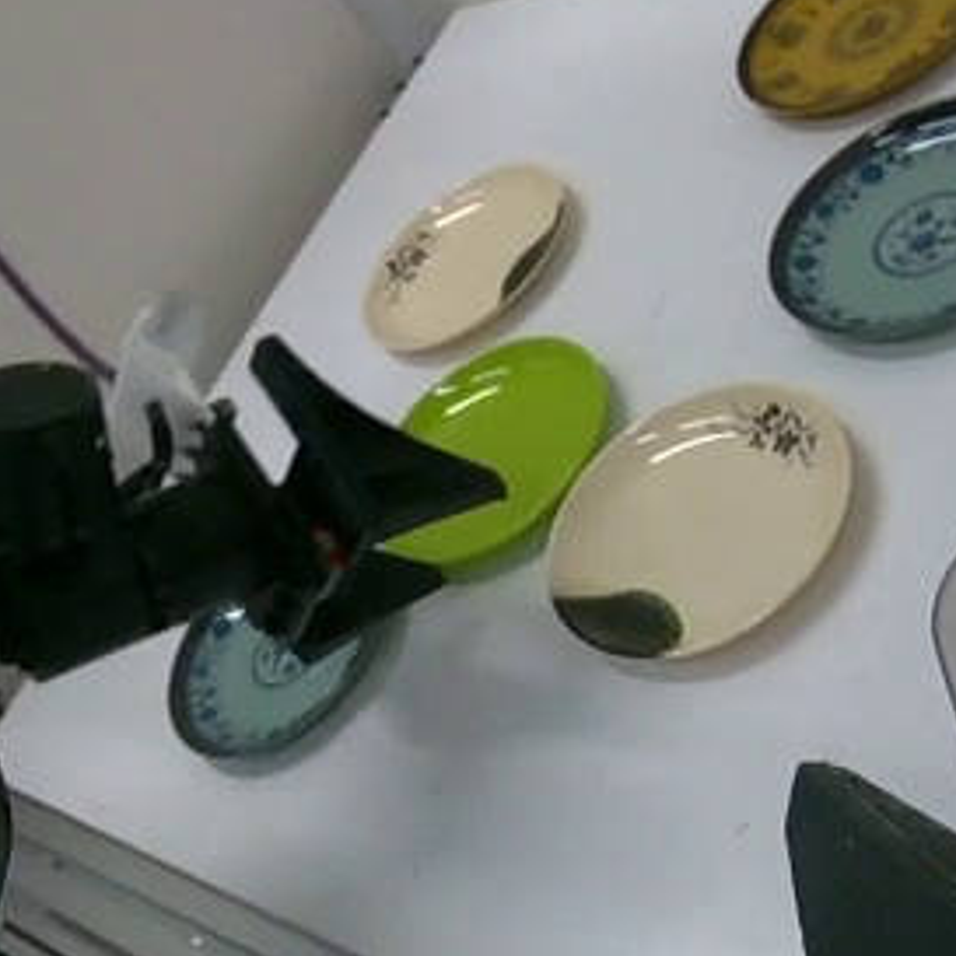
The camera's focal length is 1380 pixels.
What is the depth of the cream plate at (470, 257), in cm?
86.4
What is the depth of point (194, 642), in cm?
80.7
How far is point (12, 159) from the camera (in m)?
0.935
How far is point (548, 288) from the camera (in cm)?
81.4
